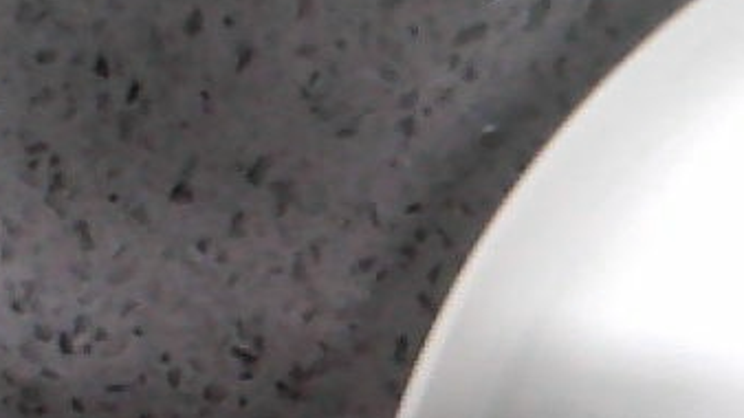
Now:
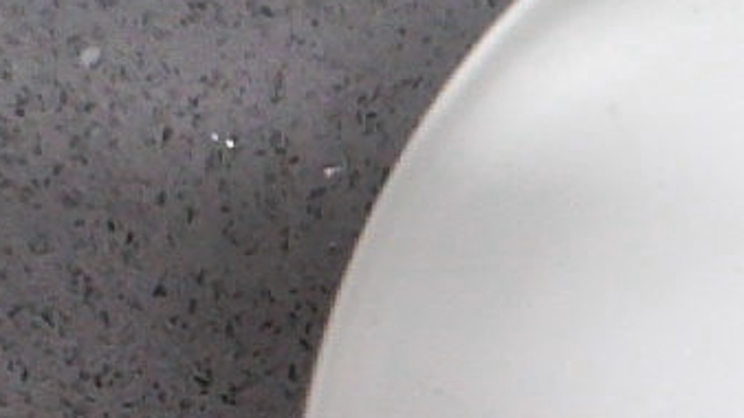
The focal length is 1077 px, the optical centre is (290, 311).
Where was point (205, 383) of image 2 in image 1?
[252, 361]
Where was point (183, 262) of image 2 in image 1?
[225, 141]
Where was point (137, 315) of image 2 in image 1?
[139, 232]
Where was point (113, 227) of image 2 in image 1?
[102, 66]
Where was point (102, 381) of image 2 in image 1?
[73, 345]
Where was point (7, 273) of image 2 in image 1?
out of view
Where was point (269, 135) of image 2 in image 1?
out of view
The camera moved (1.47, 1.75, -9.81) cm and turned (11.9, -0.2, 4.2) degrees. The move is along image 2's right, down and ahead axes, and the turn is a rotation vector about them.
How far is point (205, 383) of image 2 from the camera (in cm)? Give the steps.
In image 1: (252, 361)
Lens distortion: small
Corrected for the turn = (252, 361) rotated by (-11.9, 0.2, -4.2) degrees = (267, 593)
Shift in y = 593 - 383 = 210 px
Pixels from centre = 593 - 311 = 282 px
Depth = (focal length * move down - pixels from centre * move ahead) / shift = (1077 * 1.75 - 282 * (-9.81)) / 210 = (1884.75 - (-2766.42)) / 210 = 4651.17 / 210 = 22.1 cm
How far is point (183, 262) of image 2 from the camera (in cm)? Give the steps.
In image 1: (225, 141)
Lens distortion: small
Corrected for the turn = (225, 141) rotated by (-11.9, 0.2, -4.2) degrees = (225, 371)
Shift in y = 371 - 262 = 109 px
Pixels from centre = 371 - 311 = 60 px
Depth = (focal length * move down - pixels from centre * move ahead) / shift = (1077 * 1.75 - 60 * (-9.81)) / 109 = (1884.75 - (-588.6)) / 109 = 2473.35 / 109 = 22.7 cm
